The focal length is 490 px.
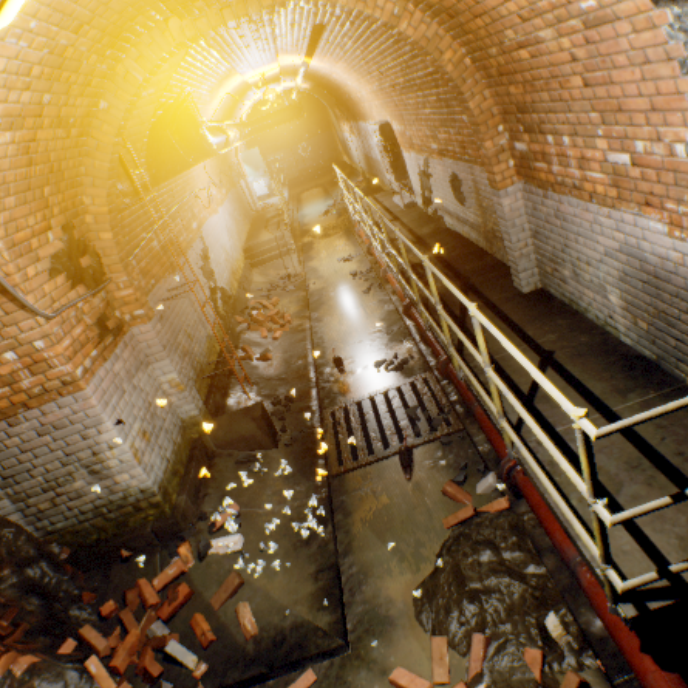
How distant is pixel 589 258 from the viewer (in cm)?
441

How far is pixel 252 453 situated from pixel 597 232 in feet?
14.9

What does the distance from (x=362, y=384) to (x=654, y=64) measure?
5.33m

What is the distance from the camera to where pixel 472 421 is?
5.54m

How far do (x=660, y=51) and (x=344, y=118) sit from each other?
57.7 feet

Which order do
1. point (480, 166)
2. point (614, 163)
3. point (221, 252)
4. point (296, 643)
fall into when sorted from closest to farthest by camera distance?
point (614, 163)
point (296, 643)
point (480, 166)
point (221, 252)

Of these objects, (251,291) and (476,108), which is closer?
(476,108)

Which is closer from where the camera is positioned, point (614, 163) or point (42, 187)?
point (614, 163)

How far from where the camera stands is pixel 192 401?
5977 millimetres

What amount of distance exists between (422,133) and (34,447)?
7.20 m

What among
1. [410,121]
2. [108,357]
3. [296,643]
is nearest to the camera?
[296,643]

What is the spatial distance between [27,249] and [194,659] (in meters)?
3.57

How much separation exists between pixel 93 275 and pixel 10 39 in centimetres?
248

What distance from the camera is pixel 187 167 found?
394 inches

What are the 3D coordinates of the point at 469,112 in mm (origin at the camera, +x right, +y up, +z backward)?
(1298, 2401, -5038)

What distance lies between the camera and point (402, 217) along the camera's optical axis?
428 inches

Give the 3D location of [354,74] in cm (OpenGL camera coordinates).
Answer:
(23, 555, -1007)

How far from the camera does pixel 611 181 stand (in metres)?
3.60

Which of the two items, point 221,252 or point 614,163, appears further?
point 221,252

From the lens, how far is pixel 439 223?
9.51 m

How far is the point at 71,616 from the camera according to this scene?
4.63 metres

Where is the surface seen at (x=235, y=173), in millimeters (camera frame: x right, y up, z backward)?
(-3670, 5796, -16761)

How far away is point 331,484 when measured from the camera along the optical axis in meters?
5.66
